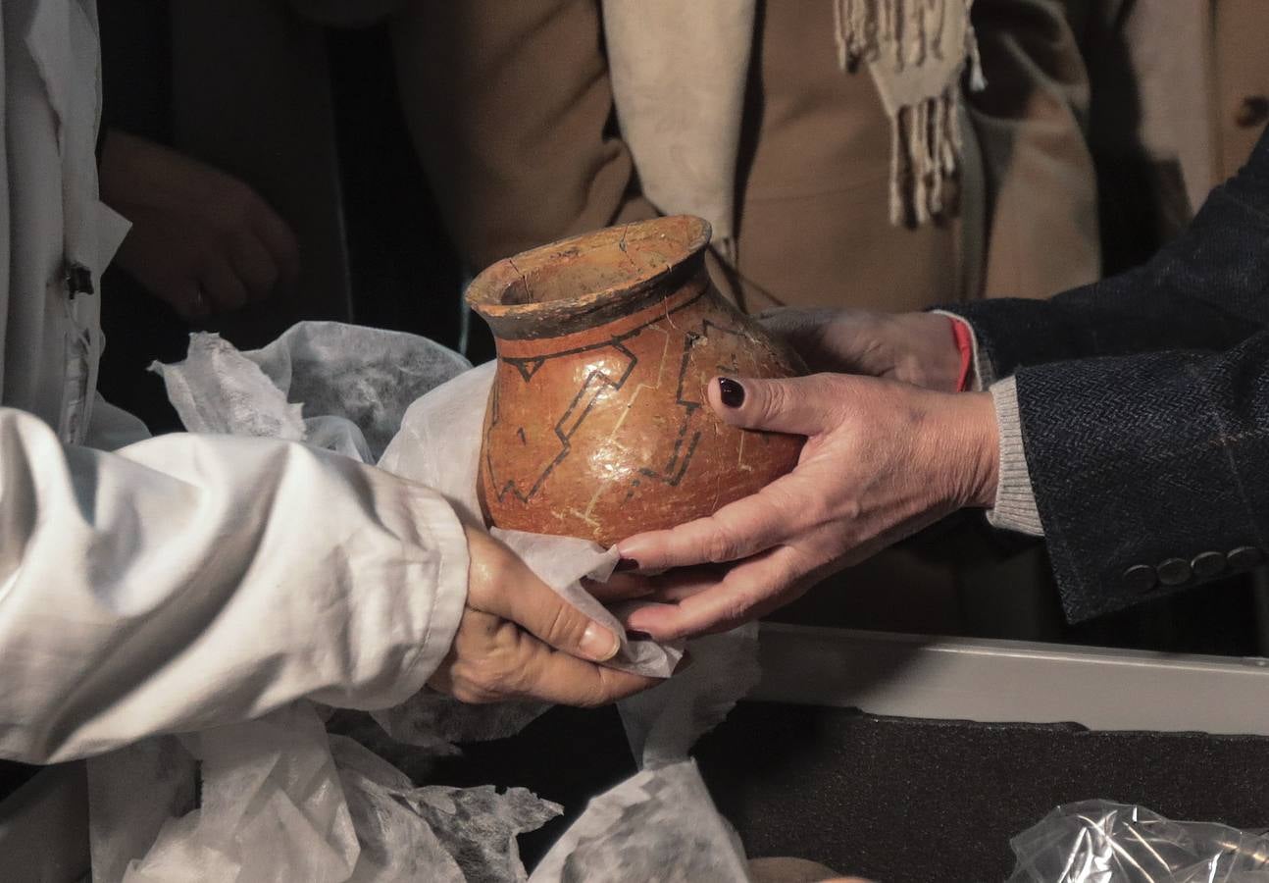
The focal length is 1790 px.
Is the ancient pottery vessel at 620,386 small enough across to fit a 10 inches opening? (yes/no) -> yes
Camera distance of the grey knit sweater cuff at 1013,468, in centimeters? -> 77.4 centimeters
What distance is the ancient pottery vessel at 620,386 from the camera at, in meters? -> 0.683 meters
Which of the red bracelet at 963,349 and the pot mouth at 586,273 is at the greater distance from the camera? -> the red bracelet
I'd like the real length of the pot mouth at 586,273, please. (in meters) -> 0.102 meters
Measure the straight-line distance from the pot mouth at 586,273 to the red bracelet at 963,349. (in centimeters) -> 26.7 centimeters
